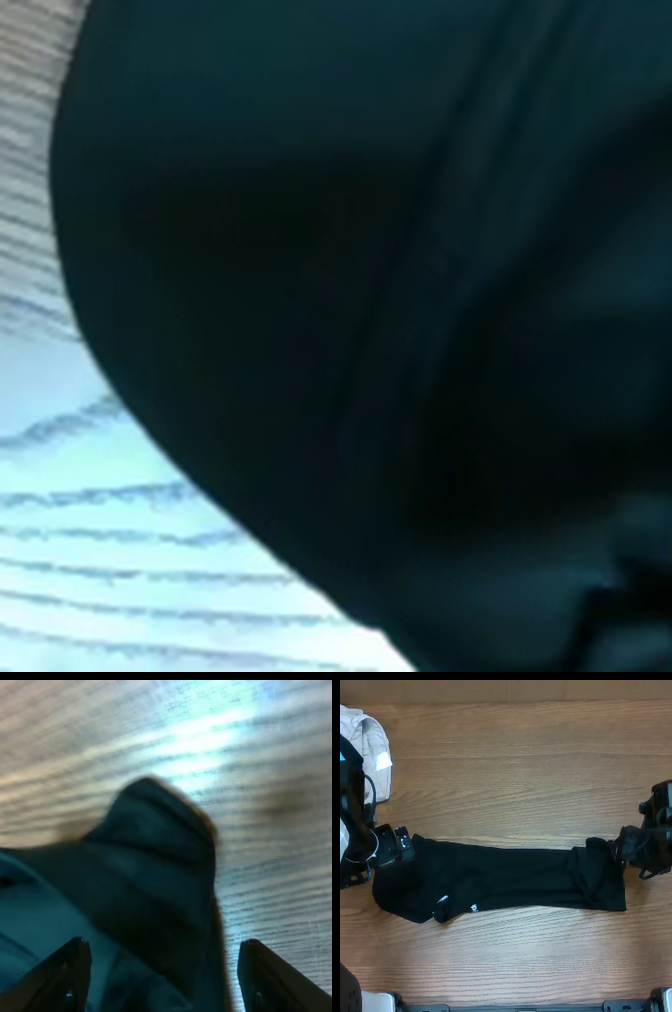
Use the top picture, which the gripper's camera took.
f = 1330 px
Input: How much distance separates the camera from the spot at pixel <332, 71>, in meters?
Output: 0.203 m
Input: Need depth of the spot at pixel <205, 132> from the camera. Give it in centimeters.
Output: 20.8 cm
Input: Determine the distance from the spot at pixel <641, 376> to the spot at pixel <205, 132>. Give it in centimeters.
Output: 7.7 cm
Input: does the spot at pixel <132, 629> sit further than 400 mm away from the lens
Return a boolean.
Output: false
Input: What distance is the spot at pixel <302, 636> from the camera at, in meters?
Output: 0.250 m
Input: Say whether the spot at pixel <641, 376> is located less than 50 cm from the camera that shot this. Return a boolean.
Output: true
